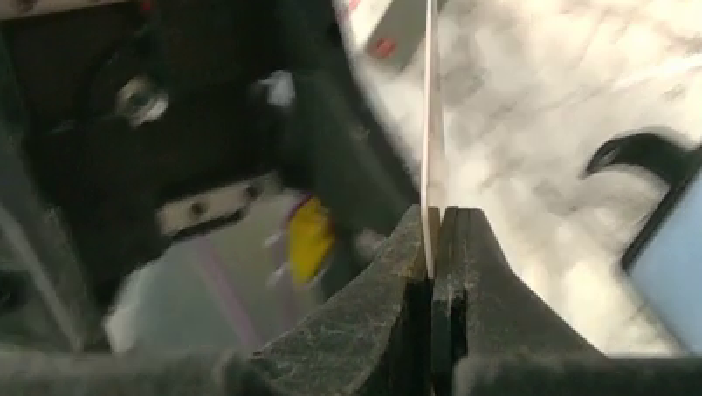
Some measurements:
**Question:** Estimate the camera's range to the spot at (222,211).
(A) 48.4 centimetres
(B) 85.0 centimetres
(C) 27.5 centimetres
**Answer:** (C)

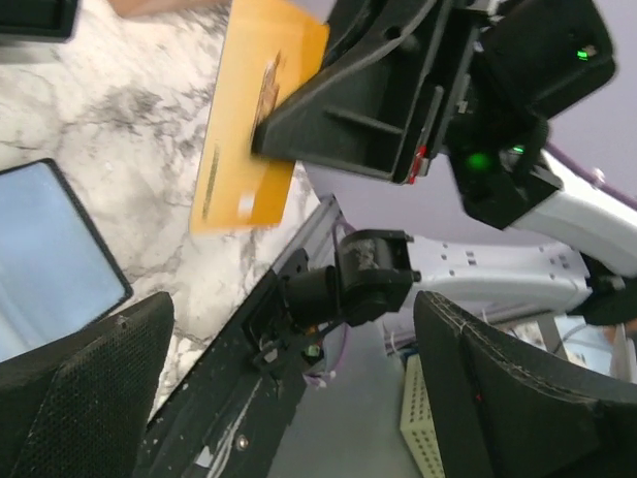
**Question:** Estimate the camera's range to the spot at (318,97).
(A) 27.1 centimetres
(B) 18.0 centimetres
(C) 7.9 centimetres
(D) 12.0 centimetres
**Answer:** (B)

